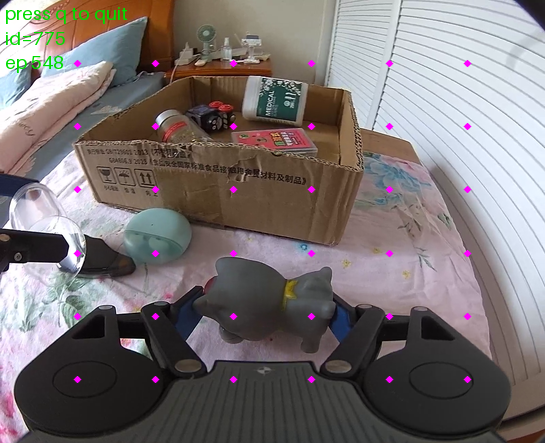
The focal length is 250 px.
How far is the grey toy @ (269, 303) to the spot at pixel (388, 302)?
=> Straight-line distance, the grey toy @ (269, 303) to the spot at pixel (388, 302): 109 mm.
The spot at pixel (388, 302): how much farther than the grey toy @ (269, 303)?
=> In this image, the spot at pixel (388, 302) is behind the grey toy @ (269, 303) by roughly 55 mm.
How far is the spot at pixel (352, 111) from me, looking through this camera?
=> In this image, the depth of the spot at pixel (352, 111) is roughly 237 mm.
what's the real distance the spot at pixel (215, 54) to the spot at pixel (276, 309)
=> The 3D distance between the spot at pixel (215, 54) and the spot at pixel (276, 309) comes to 1353 mm.
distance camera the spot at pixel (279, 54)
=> The camera sees the spot at pixel (279, 54) at a depth of 1168 mm.
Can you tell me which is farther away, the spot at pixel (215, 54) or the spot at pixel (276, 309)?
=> Comparing how far the spot at pixel (215, 54) and the spot at pixel (276, 309) are from the camera, the farther is the spot at pixel (215, 54).
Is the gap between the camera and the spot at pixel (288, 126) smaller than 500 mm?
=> yes
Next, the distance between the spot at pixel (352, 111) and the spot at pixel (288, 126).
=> Measured point to point, the spot at pixel (352, 111) and the spot at pixel (288, 126) are 116 mm apart.
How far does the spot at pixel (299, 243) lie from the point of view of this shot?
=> Relative to the camera, the spot at pixel (299, 243) sits at a depth of 208 mm.
